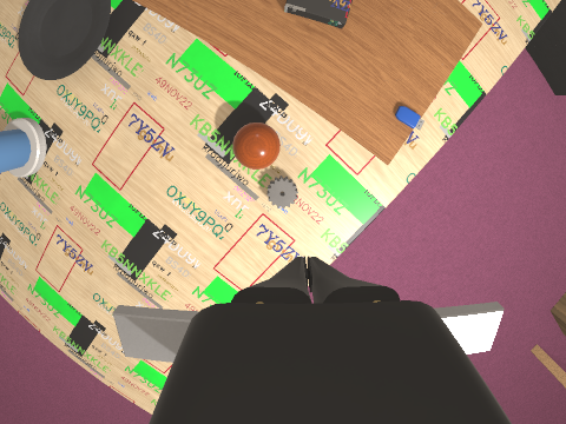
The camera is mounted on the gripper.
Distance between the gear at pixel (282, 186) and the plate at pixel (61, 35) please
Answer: About 39.0 cm.
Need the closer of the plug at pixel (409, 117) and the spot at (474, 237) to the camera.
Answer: The plug at pixel (409, 117).
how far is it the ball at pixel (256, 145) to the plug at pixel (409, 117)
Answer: About 20.4 cm.
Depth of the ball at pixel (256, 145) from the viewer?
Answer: About 36.7 cm.
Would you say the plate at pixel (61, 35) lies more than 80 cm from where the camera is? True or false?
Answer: False.
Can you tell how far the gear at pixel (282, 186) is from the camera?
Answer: About 41.7 cm.
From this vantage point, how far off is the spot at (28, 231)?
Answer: About 44.6 cm.
